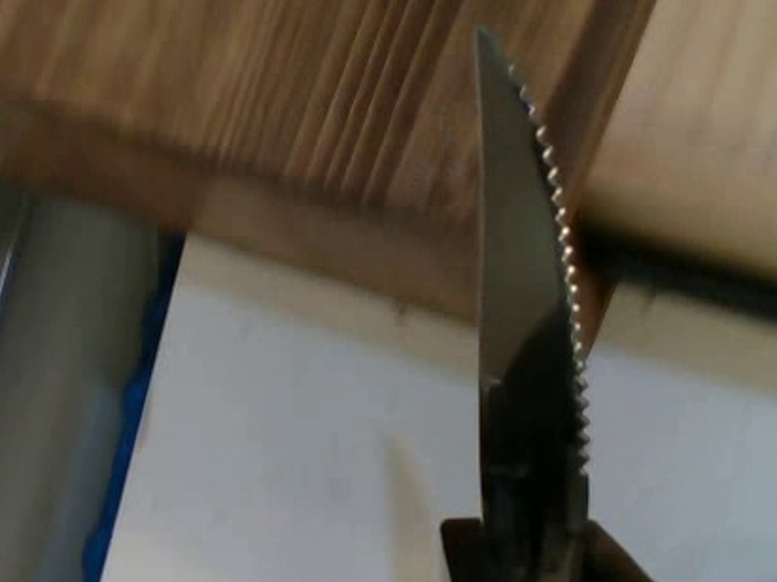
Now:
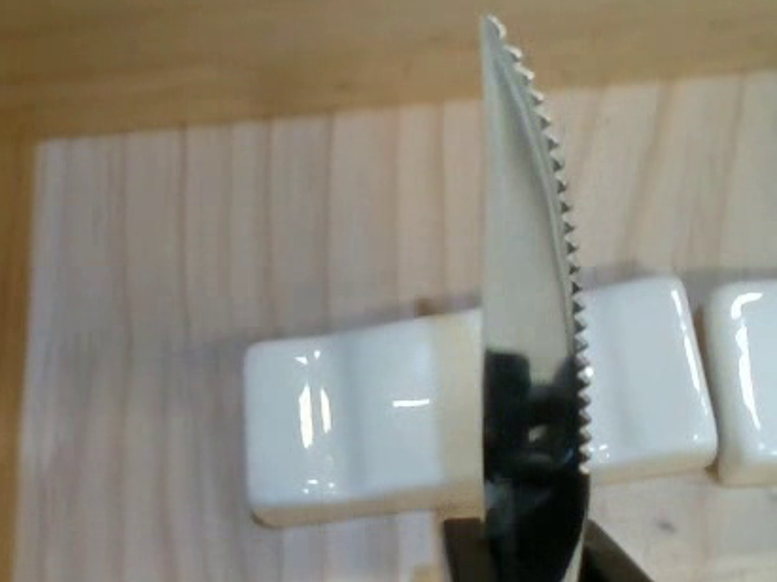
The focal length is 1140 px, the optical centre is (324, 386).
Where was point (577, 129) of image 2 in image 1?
out of view
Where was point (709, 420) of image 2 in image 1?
out of view
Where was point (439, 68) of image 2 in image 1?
out of view
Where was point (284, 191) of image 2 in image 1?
out of view
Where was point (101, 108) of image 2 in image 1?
out of view
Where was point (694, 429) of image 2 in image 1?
out of view
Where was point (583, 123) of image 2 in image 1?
out of view
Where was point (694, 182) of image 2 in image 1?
out of view
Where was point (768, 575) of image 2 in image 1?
out of view
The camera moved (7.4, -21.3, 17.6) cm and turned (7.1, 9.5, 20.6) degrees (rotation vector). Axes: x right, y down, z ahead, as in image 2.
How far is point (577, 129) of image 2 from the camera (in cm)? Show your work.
Match in image 1: out of view, so can't triangulate
Depth ≈ 30.4 cm
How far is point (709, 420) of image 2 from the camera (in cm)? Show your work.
Match in image 1: out of view, so can't triangulate
Depth ≈ 26.4 cm
